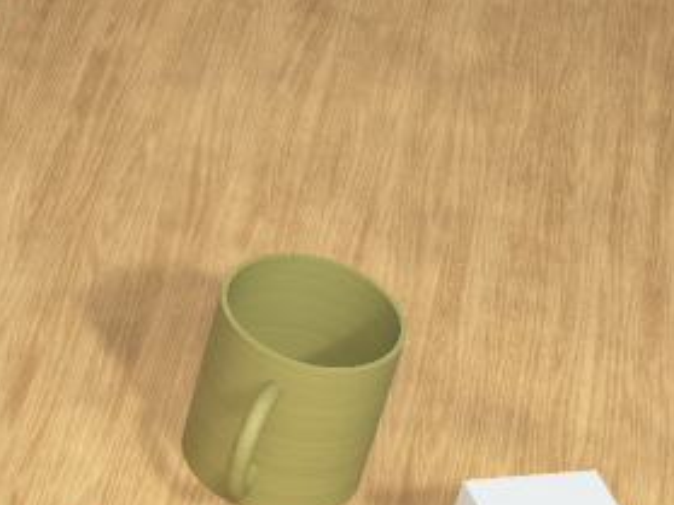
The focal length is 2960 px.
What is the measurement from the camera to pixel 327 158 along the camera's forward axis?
1.714 metres

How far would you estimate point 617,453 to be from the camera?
1553 mm

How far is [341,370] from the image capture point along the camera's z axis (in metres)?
1.398

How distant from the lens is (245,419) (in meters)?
1.384

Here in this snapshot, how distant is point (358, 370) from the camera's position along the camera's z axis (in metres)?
1.402

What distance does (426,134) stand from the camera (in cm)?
176.0

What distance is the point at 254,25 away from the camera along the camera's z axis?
181.2 cm
